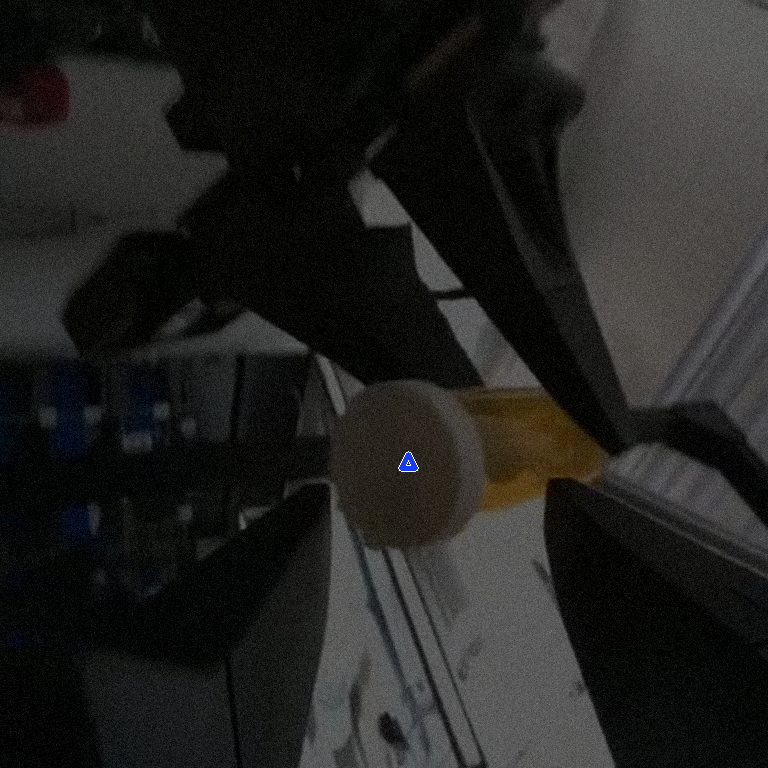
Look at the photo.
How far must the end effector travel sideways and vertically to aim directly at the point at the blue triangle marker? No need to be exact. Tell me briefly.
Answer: Approximately 0 centimetres to the left and 1 centimetre up.
